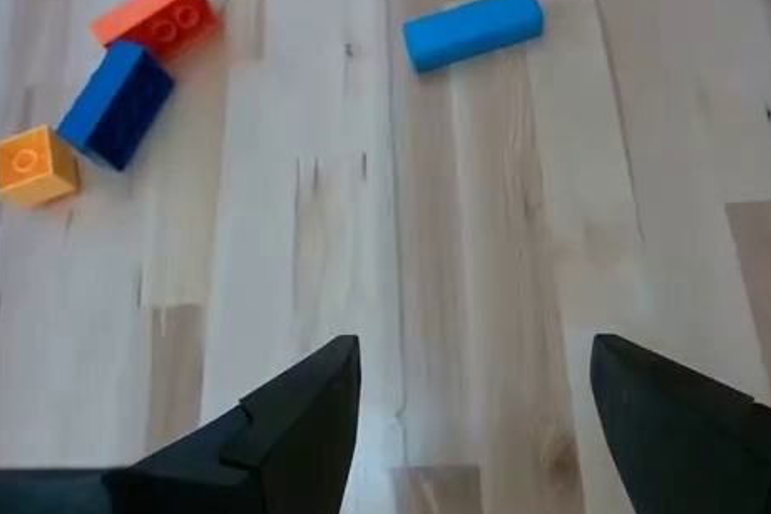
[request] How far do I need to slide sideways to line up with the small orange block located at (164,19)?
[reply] 16.0 centimetres to the left
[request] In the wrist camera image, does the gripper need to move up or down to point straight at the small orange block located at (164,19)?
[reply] up
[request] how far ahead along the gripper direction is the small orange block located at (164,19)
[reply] 24.1 centimetres
